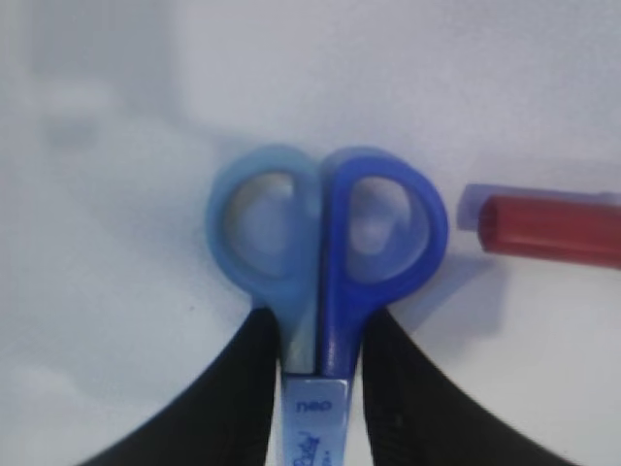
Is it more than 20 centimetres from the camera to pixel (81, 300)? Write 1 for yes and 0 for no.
0
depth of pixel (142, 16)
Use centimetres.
9.2
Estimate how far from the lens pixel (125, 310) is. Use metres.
0.116
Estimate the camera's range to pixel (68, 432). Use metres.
0.131
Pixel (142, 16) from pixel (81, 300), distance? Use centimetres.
6.7
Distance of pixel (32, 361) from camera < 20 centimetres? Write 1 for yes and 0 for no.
1
